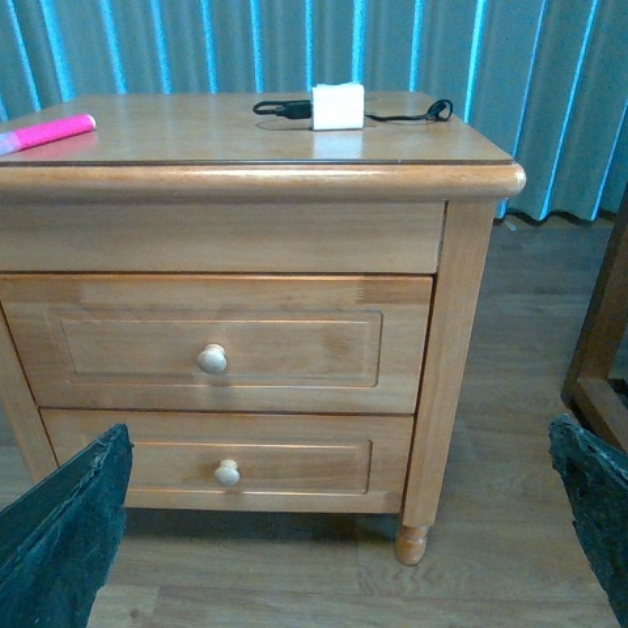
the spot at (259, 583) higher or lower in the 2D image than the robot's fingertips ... lower
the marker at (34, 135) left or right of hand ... left
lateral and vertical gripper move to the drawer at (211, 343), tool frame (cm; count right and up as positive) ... (-8, -18)
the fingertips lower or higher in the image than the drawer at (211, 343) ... lower
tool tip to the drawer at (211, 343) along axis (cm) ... 32
